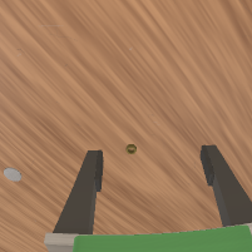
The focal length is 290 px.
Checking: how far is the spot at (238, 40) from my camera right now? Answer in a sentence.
The spot at (238, 40) appears at a camera distance of 21.7 cm.
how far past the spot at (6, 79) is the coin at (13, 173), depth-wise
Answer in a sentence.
Compared with the spot at (6, 79), the coin at (13, 173) is farther from the lens by 7.4 cm.
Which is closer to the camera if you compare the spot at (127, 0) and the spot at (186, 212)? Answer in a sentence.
Comparing the spot at (127, 0) and the spot at (186, 212), the smaller distance from the camera belongs to the spot at (127, 0).
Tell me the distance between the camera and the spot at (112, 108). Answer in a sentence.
The spot at (112, 108) sits 26.1 cm from the camera.
